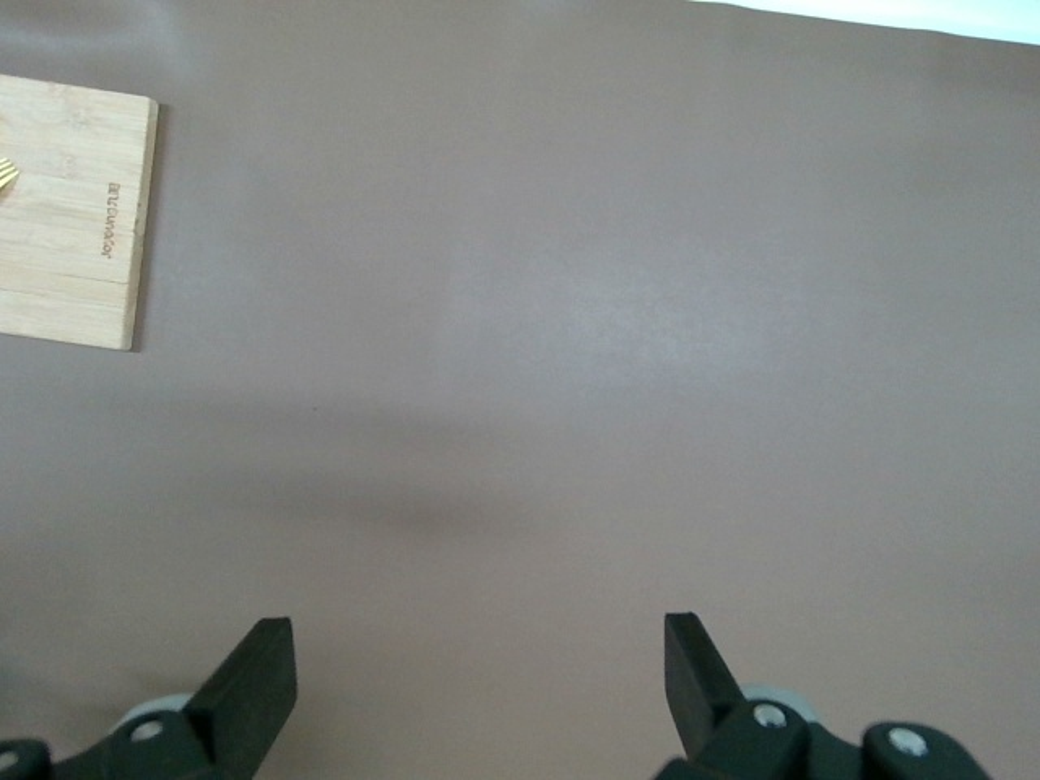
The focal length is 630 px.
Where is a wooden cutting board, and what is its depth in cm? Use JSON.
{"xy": [82, 145], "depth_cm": 57.9}
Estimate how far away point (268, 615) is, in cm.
61.0
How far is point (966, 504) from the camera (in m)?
0.602
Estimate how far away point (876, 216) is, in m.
0.593
